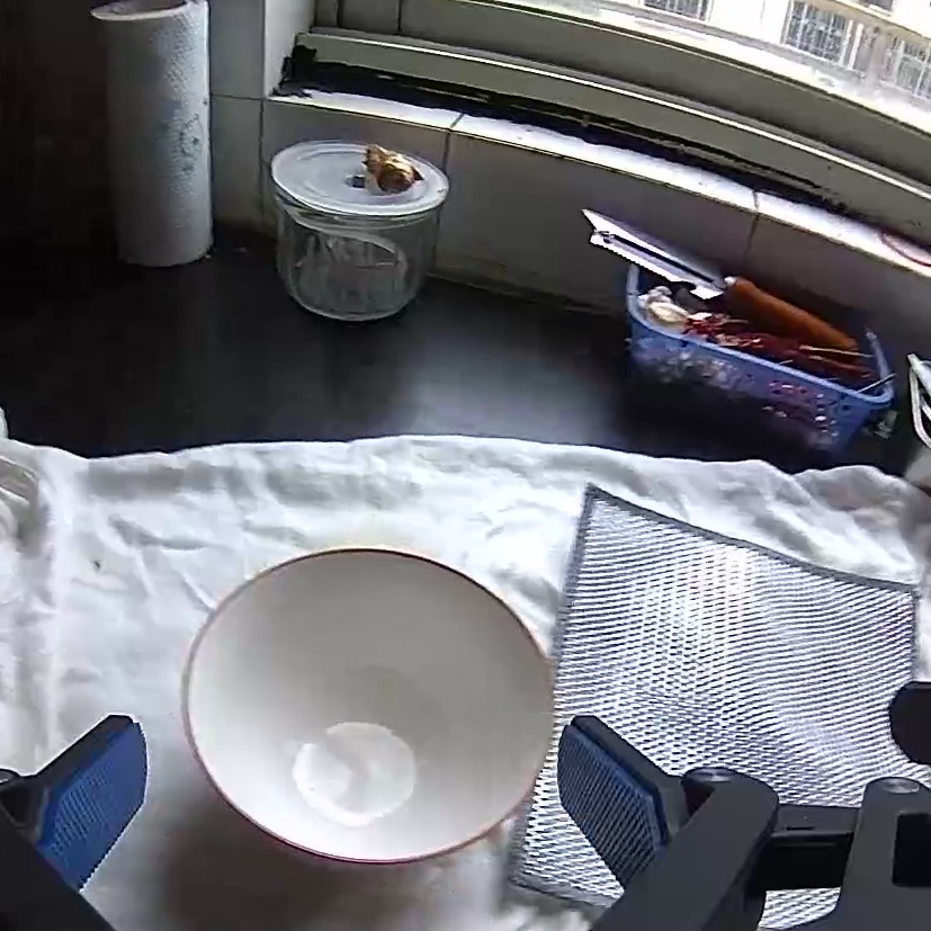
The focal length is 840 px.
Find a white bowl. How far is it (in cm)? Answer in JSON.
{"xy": [368, 704], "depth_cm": 29.9}
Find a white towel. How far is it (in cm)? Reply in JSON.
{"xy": [68, 582], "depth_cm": 35.3}
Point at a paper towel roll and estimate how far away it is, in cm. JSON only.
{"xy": [155, 38], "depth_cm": 43.1}
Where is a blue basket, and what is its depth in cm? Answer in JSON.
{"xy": [812, 409], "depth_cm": 42.7}
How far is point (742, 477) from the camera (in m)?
0.414
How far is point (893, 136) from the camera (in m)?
0.456
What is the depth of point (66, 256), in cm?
55.3
